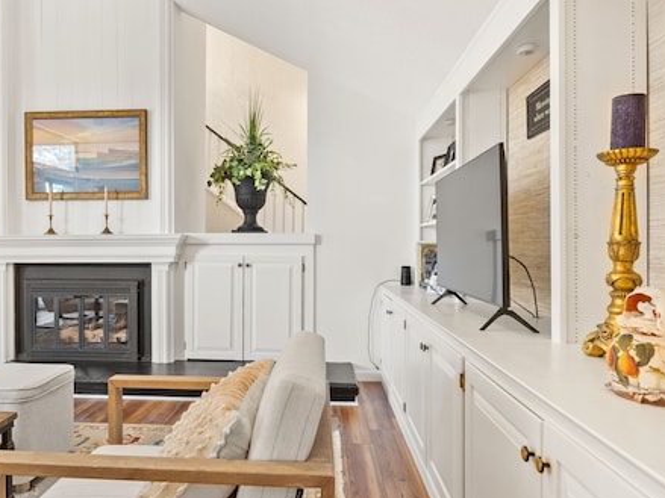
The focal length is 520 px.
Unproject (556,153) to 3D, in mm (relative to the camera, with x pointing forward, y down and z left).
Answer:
(1712, -289, -679)

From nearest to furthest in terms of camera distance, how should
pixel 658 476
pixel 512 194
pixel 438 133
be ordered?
pixel 658 476, pixel 512 194, pixel 438 133

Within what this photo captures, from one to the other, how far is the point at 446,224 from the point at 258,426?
178 centimetres

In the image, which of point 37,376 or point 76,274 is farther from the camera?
point 76,274

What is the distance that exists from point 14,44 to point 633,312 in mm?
4809

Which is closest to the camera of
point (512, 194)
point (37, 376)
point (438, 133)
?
point (37, 376)

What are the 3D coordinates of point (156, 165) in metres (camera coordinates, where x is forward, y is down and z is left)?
(4.20, -0.68, 1.45)

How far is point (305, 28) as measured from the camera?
344cm

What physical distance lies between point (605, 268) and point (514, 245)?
3.30 ft

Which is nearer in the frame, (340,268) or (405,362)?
(405,362)

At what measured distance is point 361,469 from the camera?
251 cm

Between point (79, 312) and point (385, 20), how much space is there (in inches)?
124

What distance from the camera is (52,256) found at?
3957 millimetres

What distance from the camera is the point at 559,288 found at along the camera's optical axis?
1678 mm

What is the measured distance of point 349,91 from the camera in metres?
4.24

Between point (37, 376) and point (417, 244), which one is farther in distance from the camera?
point (417, 244)

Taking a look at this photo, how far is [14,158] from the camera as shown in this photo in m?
4.15

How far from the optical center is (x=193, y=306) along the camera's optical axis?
13.6 feet

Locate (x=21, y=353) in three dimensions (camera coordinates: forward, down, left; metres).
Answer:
(4.03, 0.86, 2.56)

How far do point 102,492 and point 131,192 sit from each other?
3290 mm

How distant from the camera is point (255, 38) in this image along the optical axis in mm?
4234

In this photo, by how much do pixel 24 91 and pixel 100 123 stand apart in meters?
0.71

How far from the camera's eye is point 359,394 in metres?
3.82
